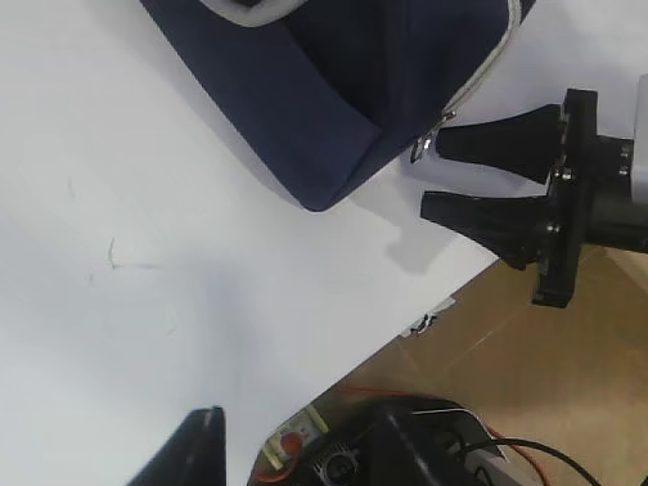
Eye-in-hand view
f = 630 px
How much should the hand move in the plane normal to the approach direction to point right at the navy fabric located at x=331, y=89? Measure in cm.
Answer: 1.7cm right / 5.1cm up
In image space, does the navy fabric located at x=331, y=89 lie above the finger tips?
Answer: yes
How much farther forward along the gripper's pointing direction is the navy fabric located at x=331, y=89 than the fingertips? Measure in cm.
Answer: about 24.2cm
